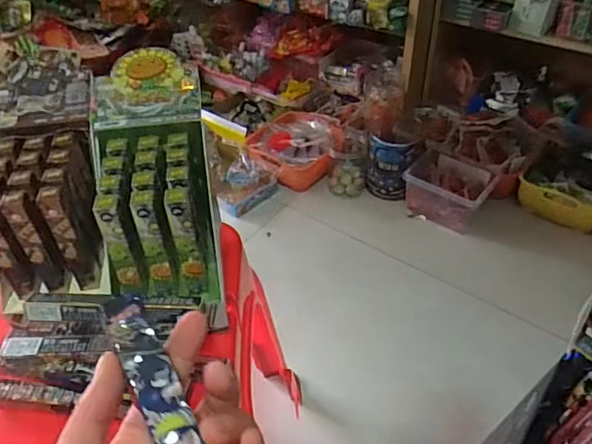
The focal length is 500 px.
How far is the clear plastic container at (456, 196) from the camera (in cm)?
126.3
